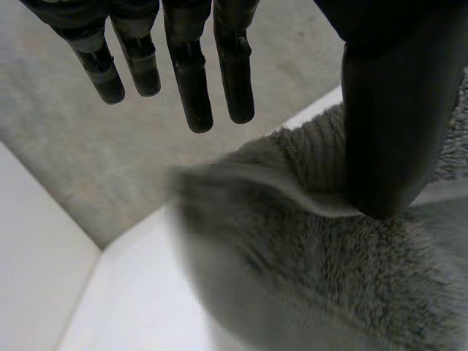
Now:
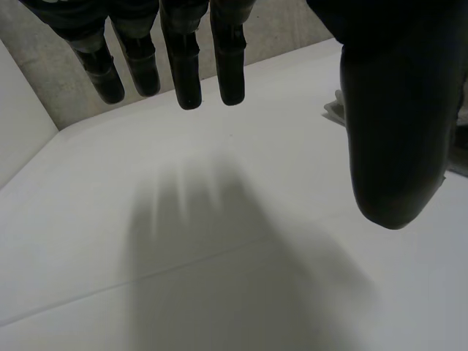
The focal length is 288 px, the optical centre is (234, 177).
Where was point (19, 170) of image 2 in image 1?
[76, 303]
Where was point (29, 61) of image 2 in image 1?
[67, 197]
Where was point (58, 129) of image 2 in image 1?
[101, 249]
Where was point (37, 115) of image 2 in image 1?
[81, 243]
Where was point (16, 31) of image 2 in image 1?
[54, 176]
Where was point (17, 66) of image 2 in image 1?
[58, 204]
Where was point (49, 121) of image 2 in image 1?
[92, 245]
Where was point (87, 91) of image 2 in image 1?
[120, 208]
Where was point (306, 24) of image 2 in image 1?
[297, 92]
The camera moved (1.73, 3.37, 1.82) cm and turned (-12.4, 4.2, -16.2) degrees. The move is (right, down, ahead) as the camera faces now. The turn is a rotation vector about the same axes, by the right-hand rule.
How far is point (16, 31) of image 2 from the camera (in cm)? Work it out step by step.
Same point in image 1: (54, 176)
Lens distortion: small
Corrected for the turn = (54, 176) rotated by (12.4, -4.2, 16.2) degrees = (32, 53)
Parallax in y = 53 - 31 = 22 px
Pixels from centre = 53 - 177 = -124 px
Depth = (focal length * move down - pixels from centre * move ahead) / parallax = (288 * 3.37 - (-124) * 1.82) / 22 = (970.56 - (-225.68)) / 22 = 1196.24 / 22 = 54.4 cm
